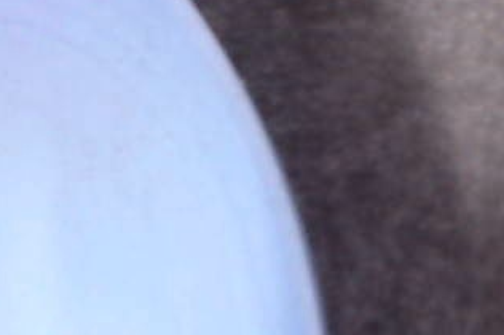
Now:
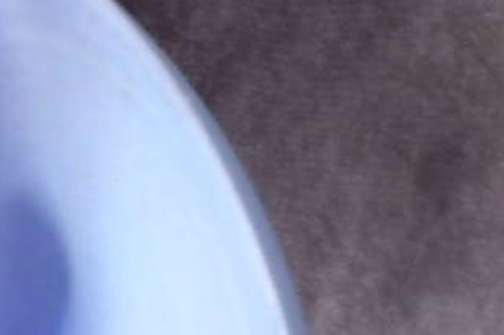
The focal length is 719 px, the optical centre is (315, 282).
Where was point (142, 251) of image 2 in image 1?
out of view
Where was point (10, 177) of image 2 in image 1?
out of view
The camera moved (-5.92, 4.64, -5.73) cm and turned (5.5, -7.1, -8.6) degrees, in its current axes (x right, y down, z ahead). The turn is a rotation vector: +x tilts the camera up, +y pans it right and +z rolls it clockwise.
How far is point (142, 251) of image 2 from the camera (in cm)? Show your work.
In image 1: out of view, so can't triangulate
Depth: about 15.0 cm
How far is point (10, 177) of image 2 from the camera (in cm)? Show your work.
In image 1: out of view, so can't triangulate
Depth: about 17.2 cm
